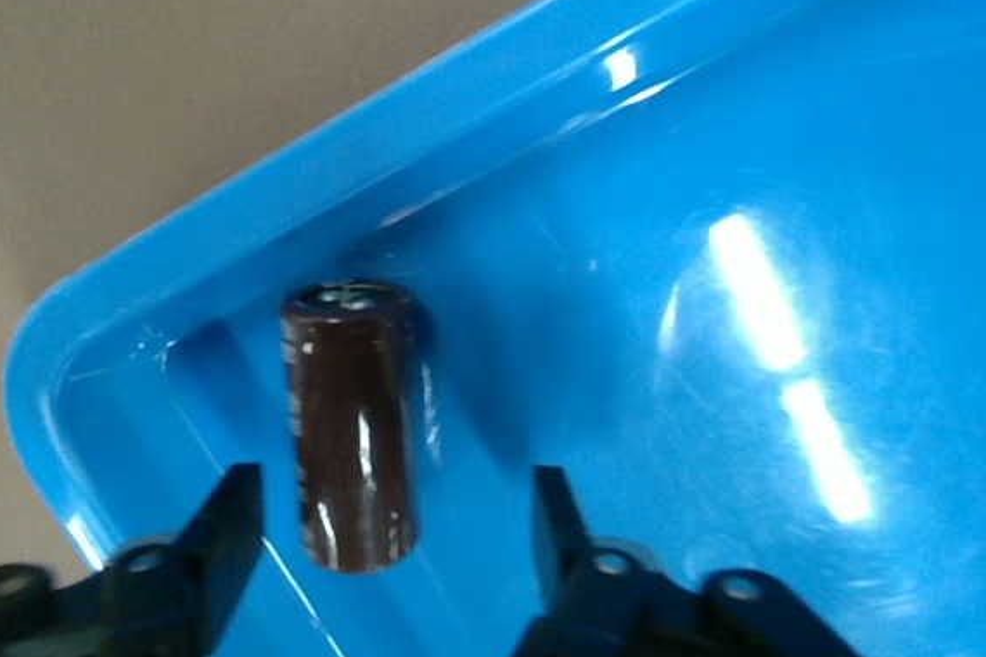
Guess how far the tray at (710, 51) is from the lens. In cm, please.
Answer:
13.6 centimetres
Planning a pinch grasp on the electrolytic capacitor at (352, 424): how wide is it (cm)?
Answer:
2.3 centimetres
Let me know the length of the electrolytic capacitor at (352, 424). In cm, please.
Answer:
6.3 centimetres
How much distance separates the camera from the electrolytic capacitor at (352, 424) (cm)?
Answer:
13.8 centimetres
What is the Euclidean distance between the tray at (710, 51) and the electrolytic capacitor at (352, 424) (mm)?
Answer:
106 millimetres
